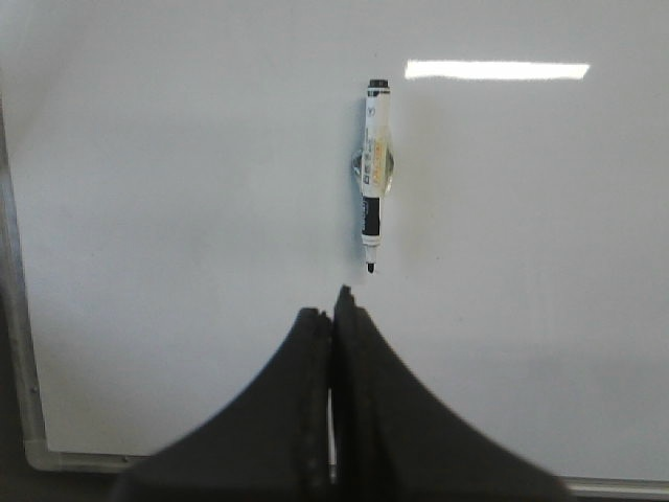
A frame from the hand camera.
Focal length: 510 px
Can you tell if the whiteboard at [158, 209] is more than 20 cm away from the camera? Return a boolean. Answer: True
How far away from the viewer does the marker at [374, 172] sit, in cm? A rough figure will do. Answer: 35 cm
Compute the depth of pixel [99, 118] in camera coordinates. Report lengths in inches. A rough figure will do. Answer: 15 in
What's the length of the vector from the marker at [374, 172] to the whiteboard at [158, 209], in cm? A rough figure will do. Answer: 17 cm
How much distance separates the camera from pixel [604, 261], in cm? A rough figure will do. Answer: 38 cm
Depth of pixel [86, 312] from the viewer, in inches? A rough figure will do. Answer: 16 in
